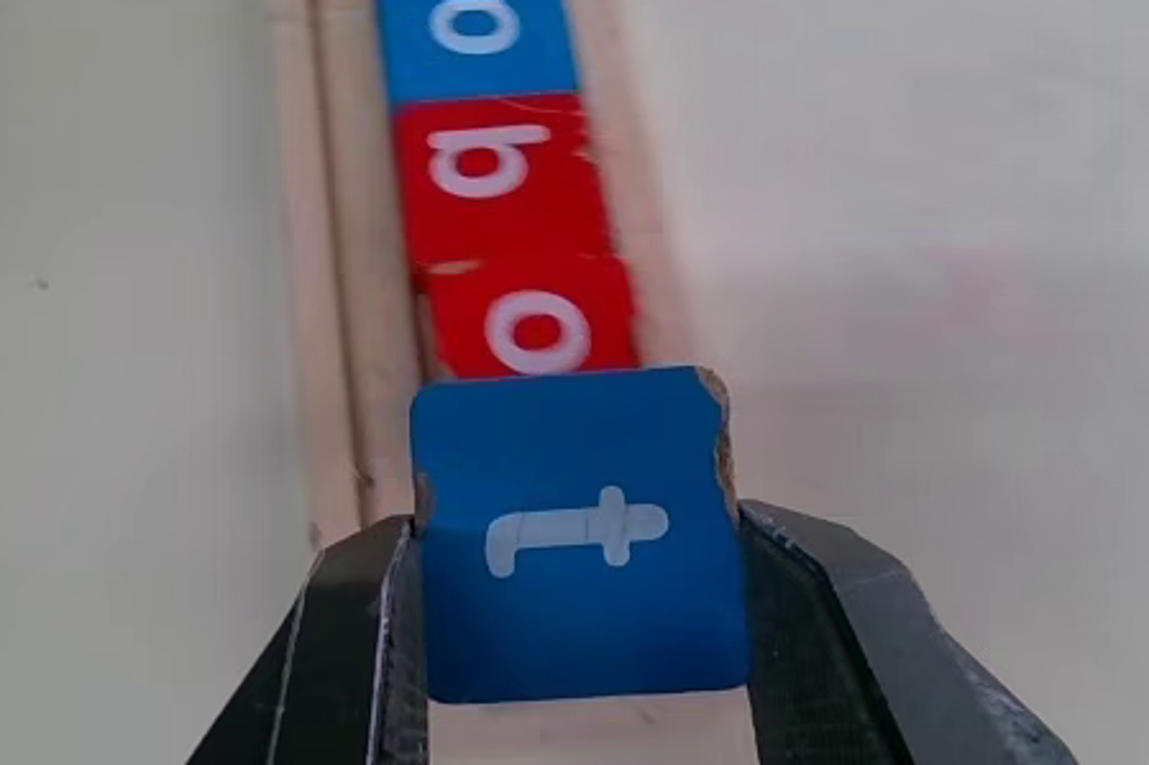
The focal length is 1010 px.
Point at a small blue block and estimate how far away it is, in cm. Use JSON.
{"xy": [582, 530], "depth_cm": 9.6}
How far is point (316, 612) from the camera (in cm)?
7.8
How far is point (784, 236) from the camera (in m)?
0.170
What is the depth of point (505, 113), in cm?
16.1
